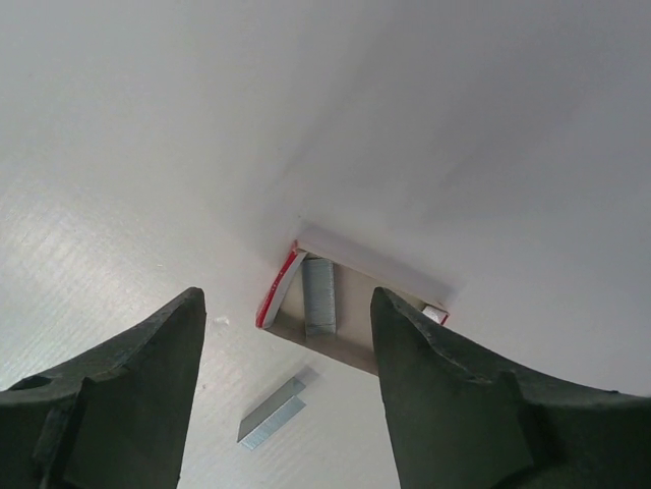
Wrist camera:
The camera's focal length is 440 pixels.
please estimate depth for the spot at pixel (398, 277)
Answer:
Estimated at 18.2 cm.
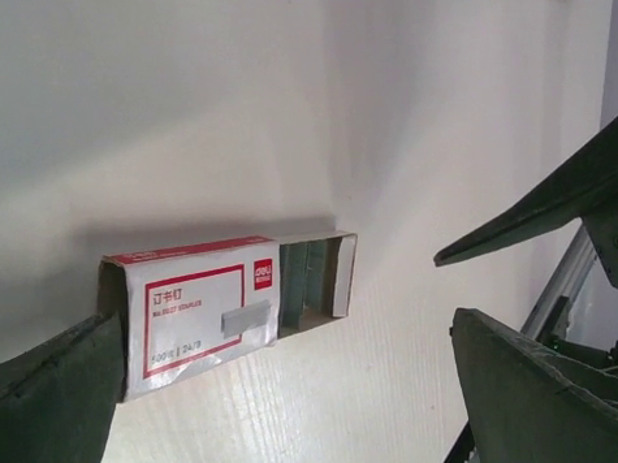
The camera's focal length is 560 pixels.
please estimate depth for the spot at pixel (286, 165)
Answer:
Estimated at 21.3 cm.
